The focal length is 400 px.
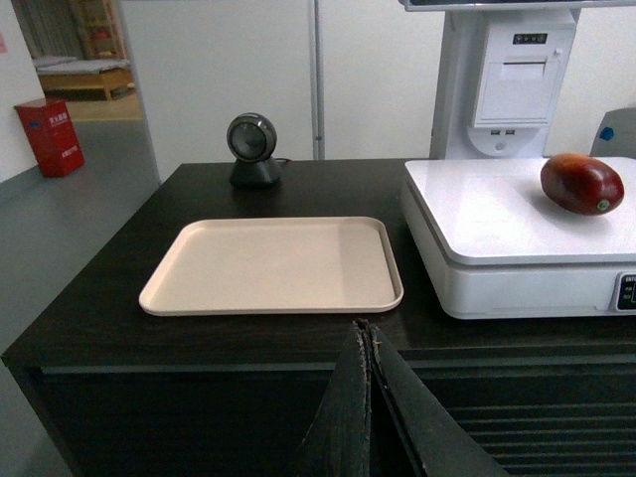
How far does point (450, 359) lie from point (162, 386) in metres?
0.296

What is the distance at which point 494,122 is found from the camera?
0.616 meters

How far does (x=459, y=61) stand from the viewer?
1.998 ft

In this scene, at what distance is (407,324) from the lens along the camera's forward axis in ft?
1.373

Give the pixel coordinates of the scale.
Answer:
(497, 215)

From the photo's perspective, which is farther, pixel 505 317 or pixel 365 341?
pixel 505 317

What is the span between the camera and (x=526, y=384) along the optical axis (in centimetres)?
40.8

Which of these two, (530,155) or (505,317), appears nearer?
(505,317)

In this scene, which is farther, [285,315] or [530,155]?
[530,155]

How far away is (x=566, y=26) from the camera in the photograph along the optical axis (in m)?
0.556

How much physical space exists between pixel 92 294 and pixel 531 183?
569 millimetres

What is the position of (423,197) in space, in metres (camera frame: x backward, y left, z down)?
(-0.488, -0.116, -0.061)

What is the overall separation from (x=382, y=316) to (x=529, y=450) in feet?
0.767

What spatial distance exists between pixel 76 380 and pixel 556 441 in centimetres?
52.6

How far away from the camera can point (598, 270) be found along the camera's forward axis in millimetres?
375

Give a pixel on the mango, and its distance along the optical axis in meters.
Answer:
(581, 183), 0.411 meters

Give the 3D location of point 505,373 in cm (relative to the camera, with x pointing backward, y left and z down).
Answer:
(-40.2, -17.8, 12.7)

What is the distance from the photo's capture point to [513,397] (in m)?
0.415

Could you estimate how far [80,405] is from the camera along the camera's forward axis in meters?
0.430
